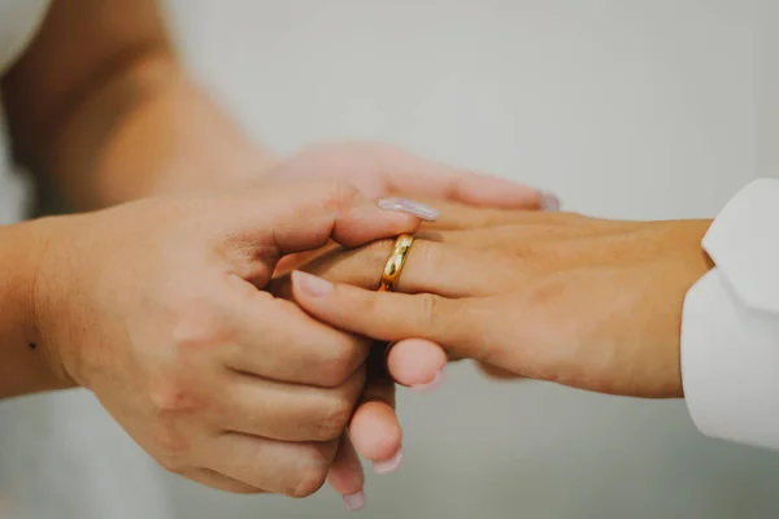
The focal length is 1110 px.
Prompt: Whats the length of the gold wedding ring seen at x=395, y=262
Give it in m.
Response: about 0.019 metres

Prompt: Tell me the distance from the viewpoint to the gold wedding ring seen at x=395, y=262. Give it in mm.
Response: about 349 millimetres

